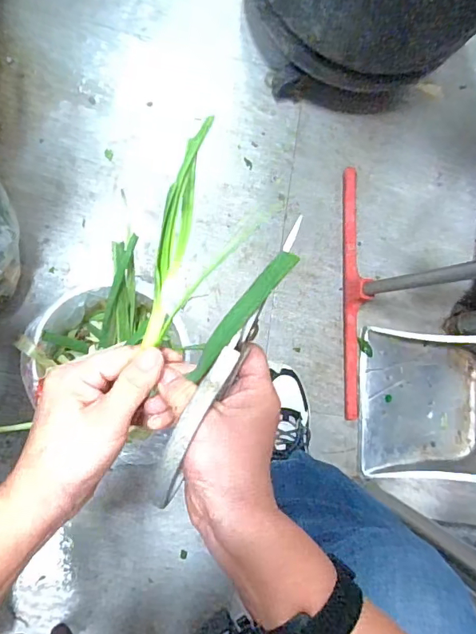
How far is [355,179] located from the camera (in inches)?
32.93

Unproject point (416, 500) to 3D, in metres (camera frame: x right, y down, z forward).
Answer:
(0.328, 0.337, 0.863)

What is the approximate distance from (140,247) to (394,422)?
0.549m

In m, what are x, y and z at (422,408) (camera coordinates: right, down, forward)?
(0.335, 0.166, 0.853)

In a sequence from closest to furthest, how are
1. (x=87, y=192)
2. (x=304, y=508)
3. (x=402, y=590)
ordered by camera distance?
(x=402, y=590) → (x=304, y=508) → (x=87, y=192)

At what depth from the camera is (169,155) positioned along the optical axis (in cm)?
80.1

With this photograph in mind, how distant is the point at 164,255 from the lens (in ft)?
0.972

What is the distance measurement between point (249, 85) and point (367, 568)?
0.780 m

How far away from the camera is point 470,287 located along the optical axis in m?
0.883

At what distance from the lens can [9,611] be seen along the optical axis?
28.21 inches

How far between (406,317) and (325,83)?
1.422 feet

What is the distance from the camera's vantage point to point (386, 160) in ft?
2.891

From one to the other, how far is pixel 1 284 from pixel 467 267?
24.92 inches

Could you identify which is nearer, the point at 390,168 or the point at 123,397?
the point at 123,397

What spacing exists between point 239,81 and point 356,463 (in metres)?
0.712

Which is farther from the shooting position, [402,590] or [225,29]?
[225,29]

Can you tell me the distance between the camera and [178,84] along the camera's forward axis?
2.694 feet

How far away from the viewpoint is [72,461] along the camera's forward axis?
27.6 cm

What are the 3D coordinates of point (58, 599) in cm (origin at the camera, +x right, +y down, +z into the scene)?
(-28.4, 44.7, 74.3)

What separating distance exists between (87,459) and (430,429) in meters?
0.731

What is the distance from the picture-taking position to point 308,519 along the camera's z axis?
0.505 meters

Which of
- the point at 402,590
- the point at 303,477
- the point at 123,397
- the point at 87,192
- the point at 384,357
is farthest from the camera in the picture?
the point at 384,357

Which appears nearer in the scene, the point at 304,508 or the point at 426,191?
the point at 304,508
